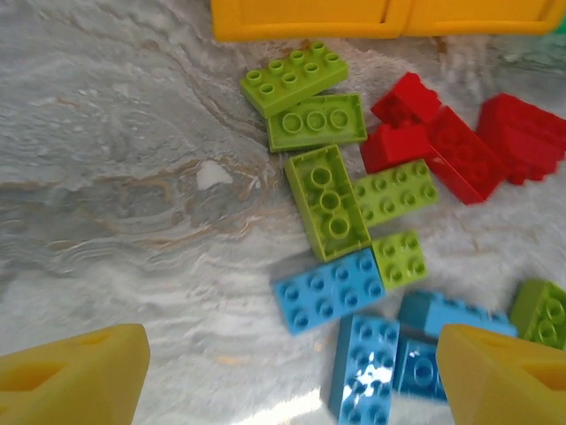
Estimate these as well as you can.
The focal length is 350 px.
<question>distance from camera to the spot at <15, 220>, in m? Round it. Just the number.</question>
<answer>0.19</answer>
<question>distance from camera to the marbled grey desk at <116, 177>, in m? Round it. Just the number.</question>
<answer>0.21</answer>
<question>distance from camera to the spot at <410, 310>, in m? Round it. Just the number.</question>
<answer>0.22</answer>
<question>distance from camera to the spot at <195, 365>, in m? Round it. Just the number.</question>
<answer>0.20</answer>
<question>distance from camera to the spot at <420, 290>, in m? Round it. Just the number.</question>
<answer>0.23</answer>
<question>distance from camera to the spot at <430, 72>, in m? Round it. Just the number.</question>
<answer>0.26</answer>
